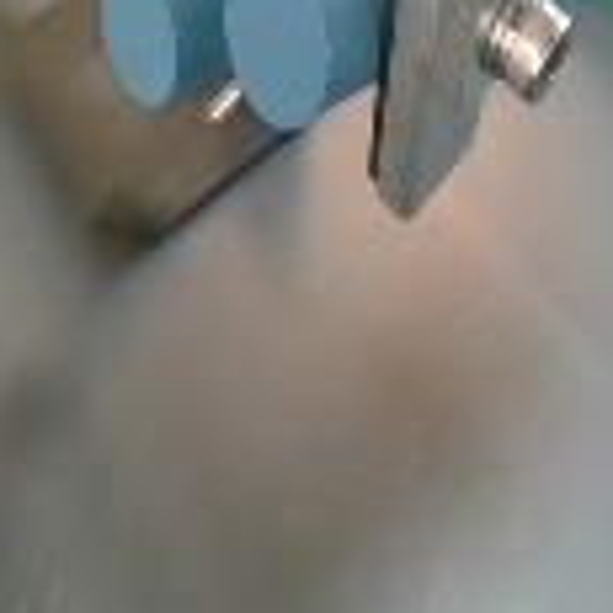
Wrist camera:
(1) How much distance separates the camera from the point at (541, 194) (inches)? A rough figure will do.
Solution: 14 in
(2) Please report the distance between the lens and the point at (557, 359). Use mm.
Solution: 320 mm
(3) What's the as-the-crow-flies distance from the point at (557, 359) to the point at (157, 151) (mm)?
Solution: 173 mm
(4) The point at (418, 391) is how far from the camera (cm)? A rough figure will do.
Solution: 31 cm
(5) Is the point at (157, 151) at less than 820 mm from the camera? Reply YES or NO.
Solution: YES
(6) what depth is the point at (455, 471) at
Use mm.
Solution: 300 mm
